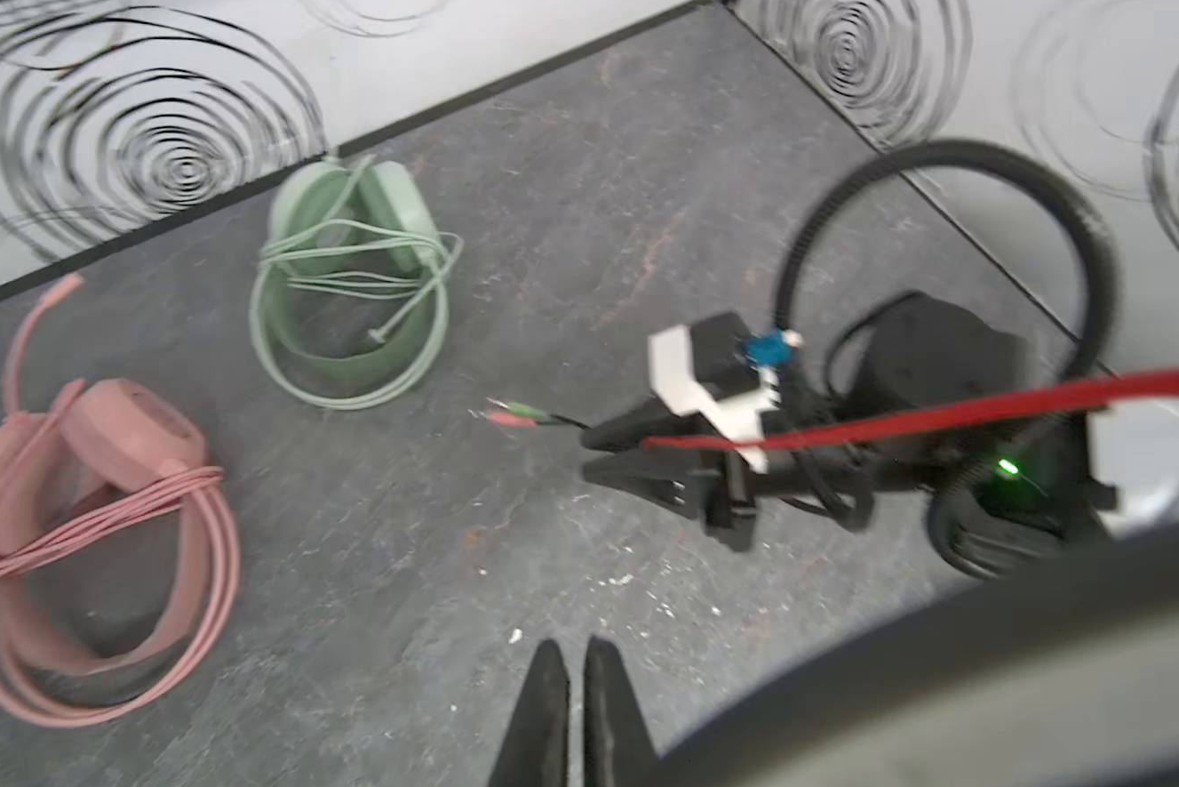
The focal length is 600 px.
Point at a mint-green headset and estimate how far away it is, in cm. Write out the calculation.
Pixel: (346, 211)
Endpoints: (259, 266), (446, 302)
Span in pixels = sqrt((446 - 259)^2 + (302 - 266)^2) = 190 px
Real span: about 17.6 cm
Distance from the camera = focal length * real span / span in pixels = 600 * 17.6 / 190 = 55.6 cm
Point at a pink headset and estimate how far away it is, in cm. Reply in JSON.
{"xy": [138, 447], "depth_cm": 44.6}
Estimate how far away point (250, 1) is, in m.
0.572
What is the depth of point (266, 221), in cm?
64.8
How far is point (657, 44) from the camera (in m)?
0.812
